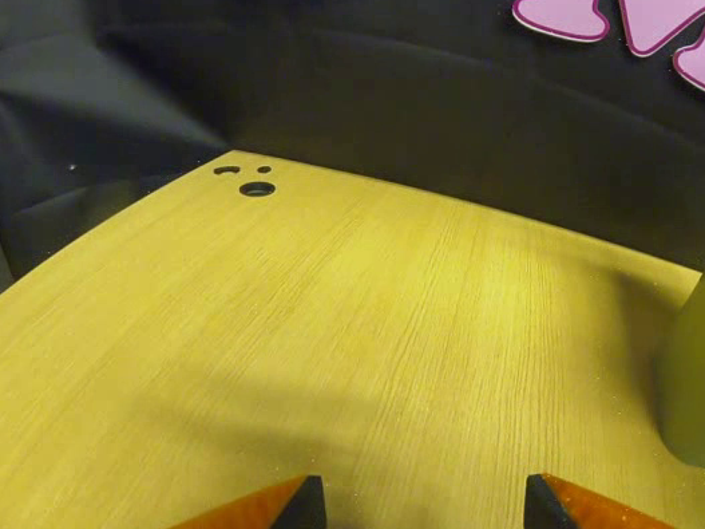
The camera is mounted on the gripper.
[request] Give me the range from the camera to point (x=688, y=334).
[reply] 0.296 m
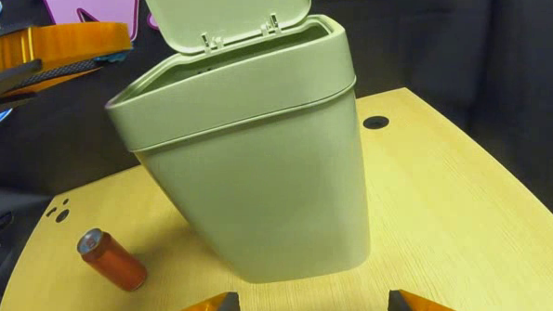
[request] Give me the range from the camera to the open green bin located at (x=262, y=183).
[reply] 0.236 m
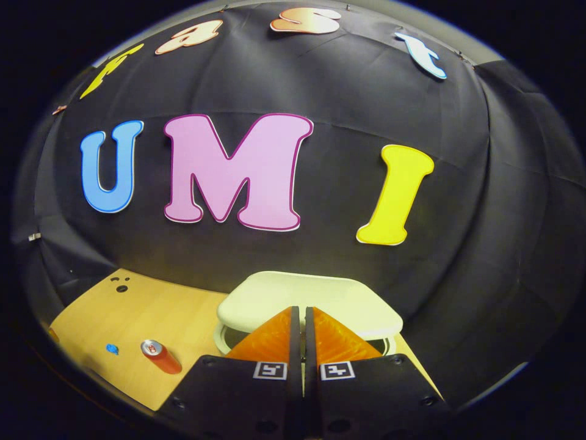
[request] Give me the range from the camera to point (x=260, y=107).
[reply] 0.358 m
